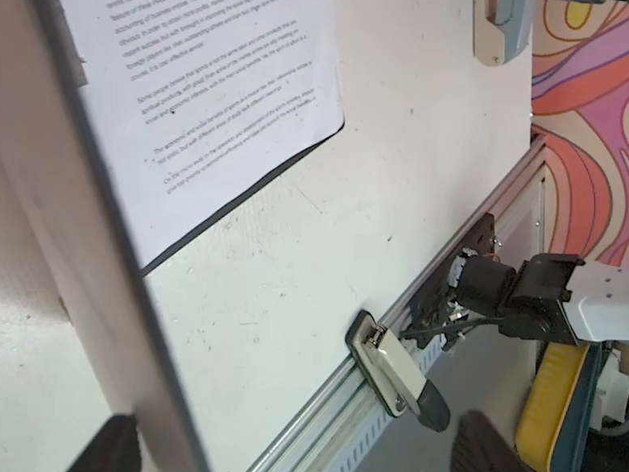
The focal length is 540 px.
- What's the distance to point (55,420) from the camera position?
- That's 318 millimeters.
- camera-to-point (322,142) minus camera-to-point (112,105)?
- by 151 millimeters
- Point (438,148) — depth?
- Somewhere near 591 millimeters.
- Please determine how far apart point (412,393) and point (322,142) are.
- Somewhere around 261 millimeters.
- Find the real distance, not the image one, between point (55,420) and point (375,385).
- Around 342 millimeters.
- Any idea how far point (438,148) is from point (550,296)?
- That's roughly 179 millimeters.
- What's the z-distance of point (412,393) from the camera?
- 561 millimeters or so.
